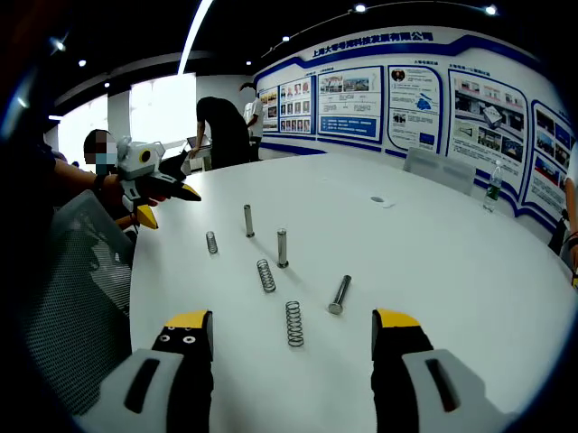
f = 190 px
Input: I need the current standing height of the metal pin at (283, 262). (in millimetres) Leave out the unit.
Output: 57
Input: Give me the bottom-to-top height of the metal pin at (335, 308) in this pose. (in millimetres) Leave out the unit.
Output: 15
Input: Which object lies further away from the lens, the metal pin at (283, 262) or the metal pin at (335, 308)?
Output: metal pin at (283, 262)
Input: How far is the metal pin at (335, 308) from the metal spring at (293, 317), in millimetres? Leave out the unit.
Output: 47
